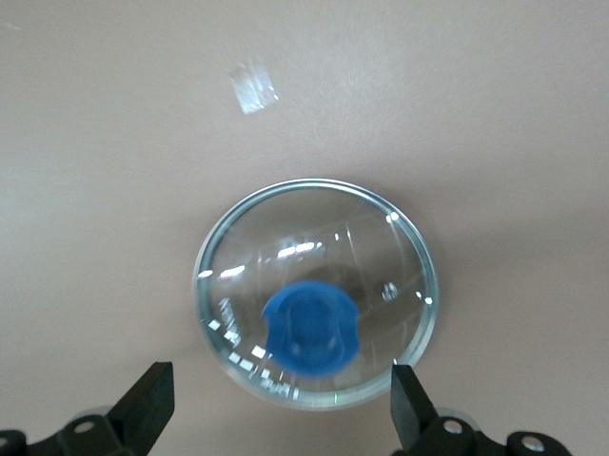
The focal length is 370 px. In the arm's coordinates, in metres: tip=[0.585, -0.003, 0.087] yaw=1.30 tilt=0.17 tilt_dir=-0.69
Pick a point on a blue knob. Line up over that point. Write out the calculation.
Blue knob: pixel (309, 328)
Where the gripper would land: (296, 316)
Gap right in the image: about 0.007 m
Gap up in the image: about -0.007 m
Image right, in the arm's axes = (cos(yaw), sin(yaw)) = (cos(1.30), sin(1.30)) = (0.267, 0.964)
Image up, in the arm's axes = (-sin(yaw), cos(yaw)) = (-0.964, 0.267)
Move = gap right * image right + gap up * image up = 0.007 * (0.267, 0.964) + (-0.007) * (-0.964, 0.267) = (0.009, 0.005) m
Target = tip + move = (0.585, -0.003) + (0.009, 0.005) = (0.594, 0.002) m
Length of the move = sqrt(0.009^2 + 0.005^2) = 0.010 m
Already lined up (within 0.02 m)? 0.010 < 0.02, so yes
